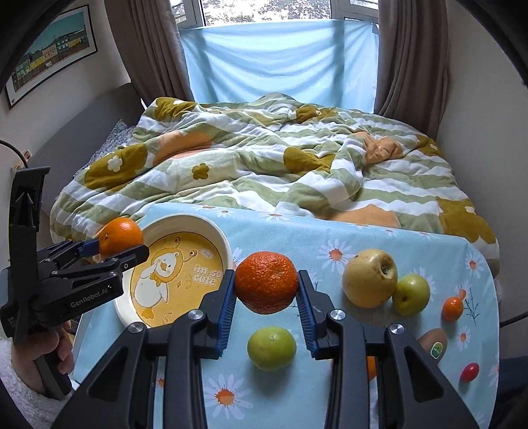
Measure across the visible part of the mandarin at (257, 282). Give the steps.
True size ≈ 3.4 cm
Opposite edges: (234, 282), (297, 282)
Size in pixels = 297 - 234 = 63 px
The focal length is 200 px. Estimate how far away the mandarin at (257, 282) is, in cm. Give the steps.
Distance from the camera = focal length · true size / size in pixels = 200 · 3.4 / 63 = 10.8 cm
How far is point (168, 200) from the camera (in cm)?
67.0
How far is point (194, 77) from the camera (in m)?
1.122
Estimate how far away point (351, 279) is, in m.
0.209
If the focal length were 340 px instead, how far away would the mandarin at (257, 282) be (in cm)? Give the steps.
Distance from the camera = focal length · true size / size in pixels = 340 · 3.4 / 63 = 18.3 cm
